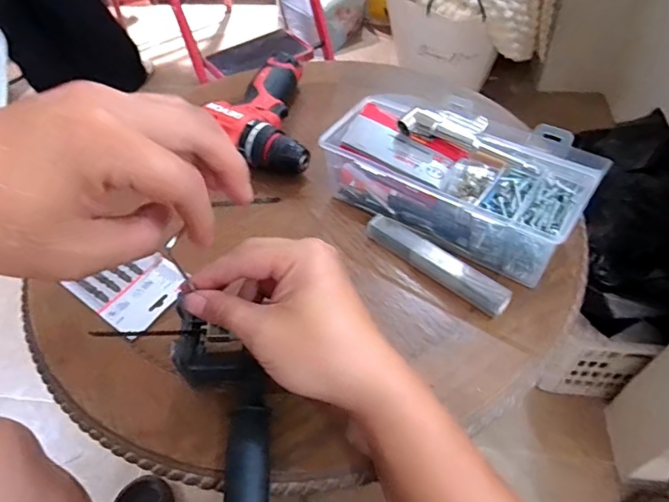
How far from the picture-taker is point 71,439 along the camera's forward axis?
0.936 metres

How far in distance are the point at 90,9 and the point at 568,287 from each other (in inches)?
81.58

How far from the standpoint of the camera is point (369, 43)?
1.821 meters

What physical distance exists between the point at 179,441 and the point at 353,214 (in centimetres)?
26.9

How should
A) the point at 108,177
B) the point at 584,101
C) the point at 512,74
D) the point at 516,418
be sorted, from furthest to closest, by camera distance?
the point at 512,74 → the point at 584,101 → the point at 516,418 → the point at 108,177

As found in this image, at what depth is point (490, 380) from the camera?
371 millimetres

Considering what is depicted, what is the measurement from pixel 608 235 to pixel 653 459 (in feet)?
1.161

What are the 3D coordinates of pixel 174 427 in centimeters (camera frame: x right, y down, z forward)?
(-12.5, 13.8, 36.6)

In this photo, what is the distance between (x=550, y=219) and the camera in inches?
15.65

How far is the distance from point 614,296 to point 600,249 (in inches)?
3.02

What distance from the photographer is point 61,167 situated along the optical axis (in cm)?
18.5

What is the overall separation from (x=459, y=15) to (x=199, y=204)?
4.042ft

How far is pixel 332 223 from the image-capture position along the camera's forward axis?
491mm

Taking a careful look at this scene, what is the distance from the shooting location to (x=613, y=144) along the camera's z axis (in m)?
0.918

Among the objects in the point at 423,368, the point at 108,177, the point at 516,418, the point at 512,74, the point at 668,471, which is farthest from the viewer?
the point at 512,74

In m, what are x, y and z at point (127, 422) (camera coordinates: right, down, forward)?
(-0.164, 0.136, 0.373)

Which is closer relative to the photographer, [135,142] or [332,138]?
[135,142]

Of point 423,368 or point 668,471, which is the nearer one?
point 423,368

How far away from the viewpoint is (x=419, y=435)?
26.4 cm

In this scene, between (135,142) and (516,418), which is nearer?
(135,142)

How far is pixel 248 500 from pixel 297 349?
122 mm

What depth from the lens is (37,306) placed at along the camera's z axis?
17.71 inches

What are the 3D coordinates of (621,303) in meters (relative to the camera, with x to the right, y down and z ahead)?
(0.438, 0.080, 0.714)
